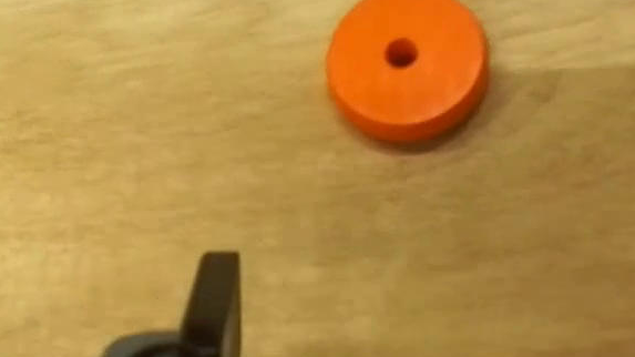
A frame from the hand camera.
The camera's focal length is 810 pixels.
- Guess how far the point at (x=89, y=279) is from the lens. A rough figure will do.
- 8 inches
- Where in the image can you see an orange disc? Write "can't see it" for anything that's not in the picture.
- (x=408, y=85)
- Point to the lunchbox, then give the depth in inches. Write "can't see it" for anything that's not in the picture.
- can't see it
